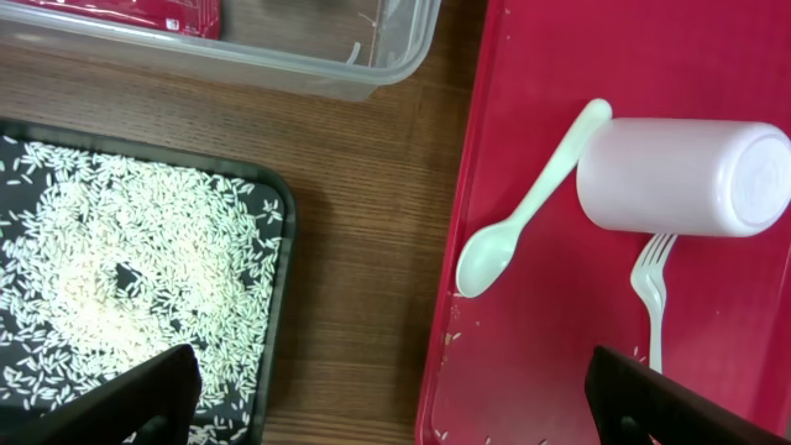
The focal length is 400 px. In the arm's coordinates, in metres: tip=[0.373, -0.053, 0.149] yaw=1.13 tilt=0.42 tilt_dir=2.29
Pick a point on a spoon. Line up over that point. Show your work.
Spoon: pixel (487, 252)
Going straight down, the gripper lands at: (349, 259)
Offset right in the picture ≈ 0.088 m
Offset up in the picture ≈ 0.004 m
Picture right, in the arm's axes = (cos(yaw), sin(yaw)) = (cos(1.13), sin(1.13)) = (0.427, 0.904)
Picture up, in the arm's axes = (-sin(yaw), cos(yaw)) = (-0.904, 0.427)
Move = offset right * picture right + offset up * picture up = 0.088 * (0.427, 0.904) + 0.004 * (-0.904, 0.427) = (0.034, 0.081) m
Goal = tip + move = (0.373, -0.053) + (0.034, 0.081) = (0.407, 0.028) m
Length of the move = sqrt(0.034^2 + 0.081^2) = 0.088 m
Lined up before moving (within 0.02 m)? 0.088 >= 0.02, so no
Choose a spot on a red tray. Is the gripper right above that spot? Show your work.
Red tray: pixel (676, 57)
Going straight down, the gripper lands at: (349, 259)
Offset right in the picture ≈ 0.228 m
Offset up in the picture ≈ 0.140 m
Picture right, in the arm's axes = (cos(yaw), sin(yaw)) = (cos(1.13), sin(1.13)) = (0.427, 0.904)
Picture up, in the arm's axes = (-sin(yaw), cos(yaw)) = (-0.904, 0.427)
Move = offset right * picture right + offset up * picture up = 0.228 * (0.427, 0.904) + 0.140 * (-0.904, 0.427) = (-0.029, 0.266) m
Goal = tip + move = (0.373, -0.053) + (-0.029, 0.266) = (0.344, 0.213) m
Length of the move = sqrt((-0.029)^2 + 0.266^2) = 0.268 m
Lined up (within 0.02 m)? 0.268 >= 0.02, so no
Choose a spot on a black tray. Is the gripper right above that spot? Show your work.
Black tray: pixel (20, 130)
Going straight down, the gripper lands at: (349, 259)
Offset right in the picture ≈ -0.174 m
Offset up in the picture ≈ 0.073 m
Picture right, in the arm's axes = (cos(yaw), sin(yaw)) = (cos(1.13), sin(1.13)) = (0.427, 0.904)
Picture up, in the arm's axes = (-sin(yaw), cos(yaw)) = (-0.904, 0.427)
Move = offset right * picture right + offset up * picture up = -0.174 * (0.427, 0.904) + 0.073 * (-0.904, 0.427) = (-0.140, -0.126) m
Goal = tip + move = (0.373, -0.053) + (-0.140, -0.126) = (0.233, -0.179) m
Length of the move = sqrt((-0.140)^2 + (-0.126)^2) = 0.188 m
Lined up (within 0.02 m)? 0.188 >= 0.02, so no
